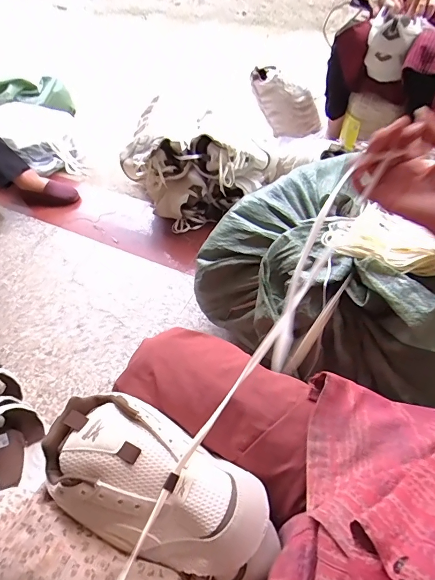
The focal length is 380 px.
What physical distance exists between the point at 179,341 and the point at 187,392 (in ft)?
0.227

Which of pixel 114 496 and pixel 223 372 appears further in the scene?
pixel 223 372

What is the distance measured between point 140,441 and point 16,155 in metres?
1.275

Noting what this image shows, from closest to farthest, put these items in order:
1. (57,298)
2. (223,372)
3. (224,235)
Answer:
(223,372) < (224,235) < (57,298)

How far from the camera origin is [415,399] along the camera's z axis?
25.45 inches

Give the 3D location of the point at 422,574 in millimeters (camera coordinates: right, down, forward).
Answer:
(100, 139, 186)

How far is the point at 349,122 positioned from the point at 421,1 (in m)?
0.347

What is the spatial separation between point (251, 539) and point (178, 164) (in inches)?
36.46

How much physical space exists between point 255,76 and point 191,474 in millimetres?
1514

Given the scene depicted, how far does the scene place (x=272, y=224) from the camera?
2.534ft

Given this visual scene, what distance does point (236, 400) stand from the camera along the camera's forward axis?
0.408m

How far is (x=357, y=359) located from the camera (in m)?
0.693

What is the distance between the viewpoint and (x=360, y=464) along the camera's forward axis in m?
0.355

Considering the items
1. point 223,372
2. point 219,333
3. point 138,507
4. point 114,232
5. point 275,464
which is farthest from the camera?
point 114,232

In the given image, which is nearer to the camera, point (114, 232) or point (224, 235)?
point (224, 235)

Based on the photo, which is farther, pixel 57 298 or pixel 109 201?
pixel 109 201

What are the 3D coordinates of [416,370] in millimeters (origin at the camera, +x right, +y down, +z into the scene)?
(332, 135, 632)

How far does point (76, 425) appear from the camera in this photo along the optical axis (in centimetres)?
37.5

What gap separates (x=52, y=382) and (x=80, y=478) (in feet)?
2.095

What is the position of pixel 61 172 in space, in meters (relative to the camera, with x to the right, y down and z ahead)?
(-0.597, -0.451, 1.469)

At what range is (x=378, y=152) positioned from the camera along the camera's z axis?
409mm

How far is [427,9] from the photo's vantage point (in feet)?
3.683

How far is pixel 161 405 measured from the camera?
0.435m
